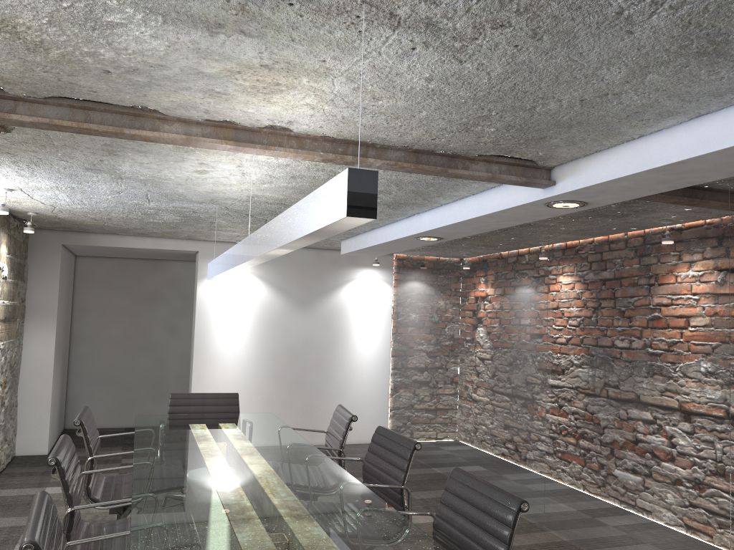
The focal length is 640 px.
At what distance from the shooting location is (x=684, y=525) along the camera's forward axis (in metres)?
3.30

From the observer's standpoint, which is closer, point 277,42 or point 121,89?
point 277,42

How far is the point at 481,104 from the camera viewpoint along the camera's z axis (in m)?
2.19

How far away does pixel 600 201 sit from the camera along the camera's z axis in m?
3.12

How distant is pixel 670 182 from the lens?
8.75ft

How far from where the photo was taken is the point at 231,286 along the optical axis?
670cm

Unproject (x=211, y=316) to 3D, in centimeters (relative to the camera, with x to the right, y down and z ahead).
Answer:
(-162, 44, 661)

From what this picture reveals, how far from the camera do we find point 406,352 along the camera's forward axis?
269 inches

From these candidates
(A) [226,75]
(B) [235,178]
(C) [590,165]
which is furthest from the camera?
(B) [235,178]

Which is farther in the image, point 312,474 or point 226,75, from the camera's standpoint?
point 312,474

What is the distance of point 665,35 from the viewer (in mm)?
1624

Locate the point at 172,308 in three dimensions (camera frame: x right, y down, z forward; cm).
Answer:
(-238, 41, 779)

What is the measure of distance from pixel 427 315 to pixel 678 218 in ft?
10.5

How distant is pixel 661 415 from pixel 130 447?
5102 millimetres

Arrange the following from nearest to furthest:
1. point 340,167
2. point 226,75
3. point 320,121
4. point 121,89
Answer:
point 226,75 < point 121,89 < point 320,121 < point 340,167

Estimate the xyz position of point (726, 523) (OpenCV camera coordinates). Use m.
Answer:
(1.73, 1.20, 3.06)

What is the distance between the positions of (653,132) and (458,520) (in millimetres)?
1630

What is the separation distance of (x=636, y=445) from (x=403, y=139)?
230 centimetres

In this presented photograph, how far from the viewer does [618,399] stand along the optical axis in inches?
149

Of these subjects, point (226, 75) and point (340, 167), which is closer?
point (226, 75)

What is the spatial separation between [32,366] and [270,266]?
2480 millimetres

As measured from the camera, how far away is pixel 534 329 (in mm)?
4641

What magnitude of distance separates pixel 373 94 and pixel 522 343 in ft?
10.2
